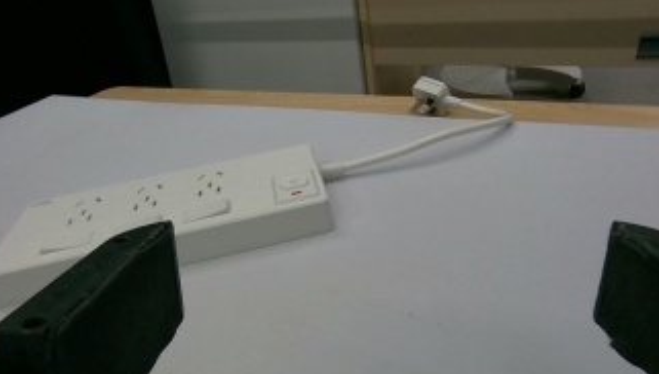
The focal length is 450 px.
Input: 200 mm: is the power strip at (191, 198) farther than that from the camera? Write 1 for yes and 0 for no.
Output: 1
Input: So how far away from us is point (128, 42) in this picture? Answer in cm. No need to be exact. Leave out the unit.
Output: 162
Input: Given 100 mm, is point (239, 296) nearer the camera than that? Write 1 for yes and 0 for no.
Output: 0
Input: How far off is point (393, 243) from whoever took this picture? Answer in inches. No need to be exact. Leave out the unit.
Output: 11
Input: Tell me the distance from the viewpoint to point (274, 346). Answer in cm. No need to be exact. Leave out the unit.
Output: 22
